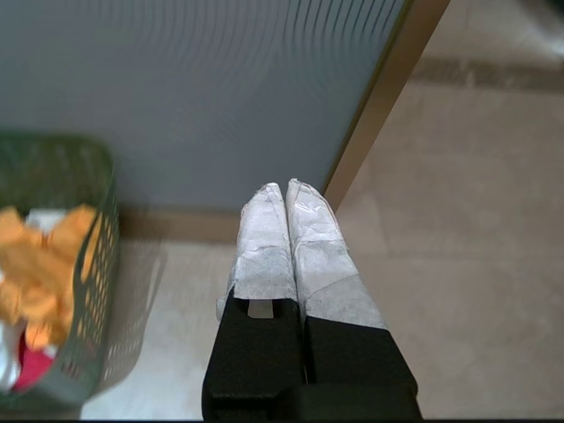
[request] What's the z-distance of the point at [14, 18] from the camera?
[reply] 39.7 centimetres
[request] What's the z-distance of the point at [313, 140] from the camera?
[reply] 59.3 centimetres
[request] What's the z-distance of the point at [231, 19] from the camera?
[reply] 41.9 centimetres
